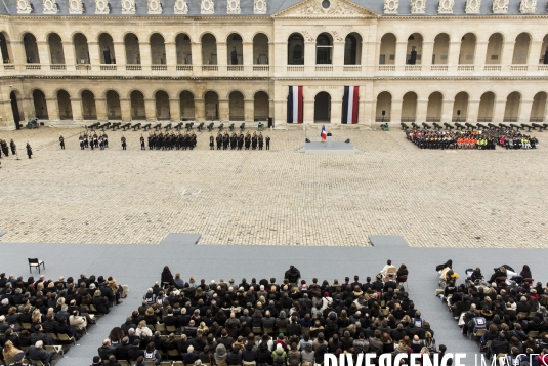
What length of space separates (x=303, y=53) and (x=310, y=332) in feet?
137

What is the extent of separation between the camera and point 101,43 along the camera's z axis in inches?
1994

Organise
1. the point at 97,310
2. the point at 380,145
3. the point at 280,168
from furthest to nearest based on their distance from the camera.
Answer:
1. the point at 380,145
2. the point at 280,168
3. the point at 97,310

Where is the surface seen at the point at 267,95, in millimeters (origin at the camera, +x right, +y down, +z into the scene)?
(-709, -10214, 51723)

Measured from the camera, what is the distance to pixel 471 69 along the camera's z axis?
47.6m

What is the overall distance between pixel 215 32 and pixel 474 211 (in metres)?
34.2

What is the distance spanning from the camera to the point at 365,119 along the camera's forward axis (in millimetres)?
48471

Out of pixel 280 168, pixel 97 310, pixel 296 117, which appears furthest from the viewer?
pixel 296 117

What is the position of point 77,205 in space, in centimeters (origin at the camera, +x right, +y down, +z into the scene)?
(-1098, 125, 2492)

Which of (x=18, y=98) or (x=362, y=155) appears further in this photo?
(x=18, y=98)

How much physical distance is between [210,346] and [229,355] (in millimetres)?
705

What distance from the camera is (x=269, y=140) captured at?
40.3 meters

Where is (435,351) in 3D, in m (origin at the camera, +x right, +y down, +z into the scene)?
(4.26, 4.41, 11.56)

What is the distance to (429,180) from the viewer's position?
29.1 metres

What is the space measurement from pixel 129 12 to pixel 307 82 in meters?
20.4

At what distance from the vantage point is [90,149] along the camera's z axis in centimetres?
3883

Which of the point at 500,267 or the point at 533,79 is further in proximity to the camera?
the point at 533,79

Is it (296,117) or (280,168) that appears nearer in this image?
(280,168)

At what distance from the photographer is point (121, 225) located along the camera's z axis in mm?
22127

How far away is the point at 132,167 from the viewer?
32.7 metres

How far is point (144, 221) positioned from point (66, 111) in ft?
123

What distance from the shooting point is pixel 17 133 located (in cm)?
4612

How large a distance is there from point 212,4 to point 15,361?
42757 millimetres
